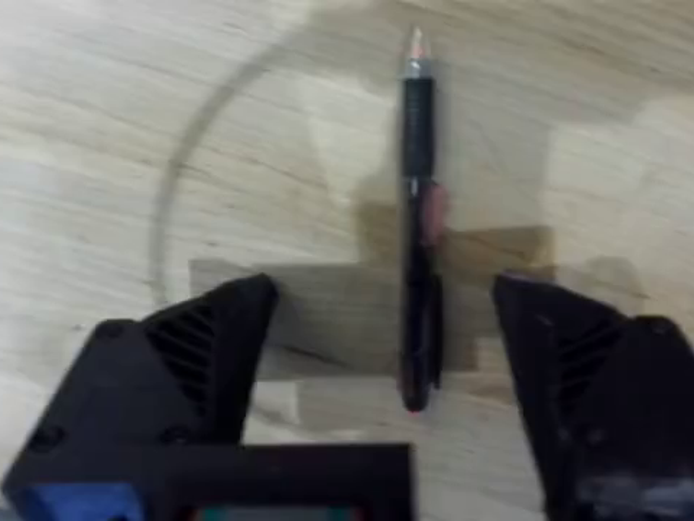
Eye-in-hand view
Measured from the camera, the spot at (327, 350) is 21.7 centimeters away.
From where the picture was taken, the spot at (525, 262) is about 20.1 centimeters away.
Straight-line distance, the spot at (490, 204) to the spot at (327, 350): 8.7 centimeters.
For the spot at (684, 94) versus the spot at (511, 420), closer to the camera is the spot at (684, 94).
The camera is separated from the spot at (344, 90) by 19.1 centimeters.
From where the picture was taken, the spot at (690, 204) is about 19.0 centimeters away.
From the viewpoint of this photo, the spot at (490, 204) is 19.7 centimeters away.
